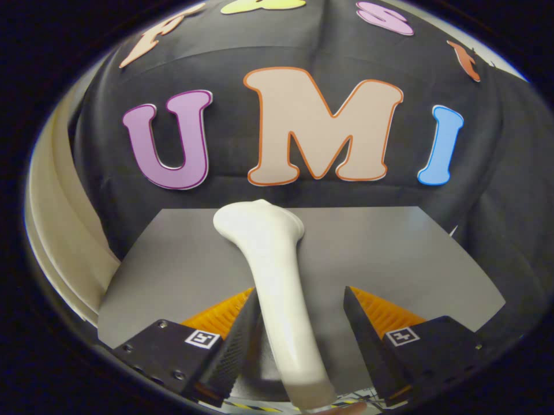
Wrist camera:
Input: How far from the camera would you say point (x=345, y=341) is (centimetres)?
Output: It's about 11.7 cm away.
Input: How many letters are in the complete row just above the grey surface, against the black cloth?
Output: Three letters
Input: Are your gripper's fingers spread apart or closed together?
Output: Spread apart
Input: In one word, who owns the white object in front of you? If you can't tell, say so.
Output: Unknown
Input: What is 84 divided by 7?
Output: It's 12
